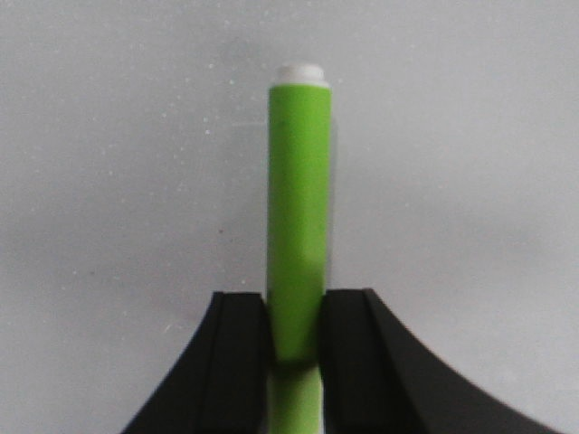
The photo places the spot at (x=546, y=194) at a depth of 5 inches.
Of the spot at (x=288, y=260) and the spot at (x=201, y=16), the camera is closer to the spot at (x=288, y=260).
Between the spot at (x=300, y=197) and the spot at (x=355, y=44), the lens is nearest to the spot at (x=300, y=197).
The spot at (x=267, y=319) sits 4 inches from the camera.
The range from the camera to the spot at (x=342, y=353) is 4 inches.
